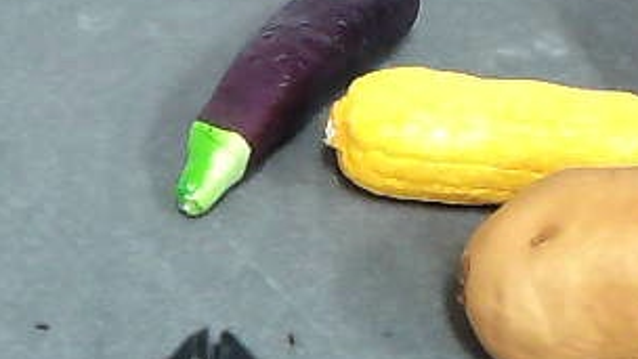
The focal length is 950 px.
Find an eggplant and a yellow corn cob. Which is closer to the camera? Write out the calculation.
Eggplant: pixel (351, 13), depth ≈ 36.8 cm
Yellow corn cob: pixel (416, 133), depth ≈ 30.4 cm
Comparison: 30.4 < 36.8
Closer: yellow corn cob
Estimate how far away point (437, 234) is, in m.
0.31
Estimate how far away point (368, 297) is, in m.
0.29
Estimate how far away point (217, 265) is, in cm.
29.9
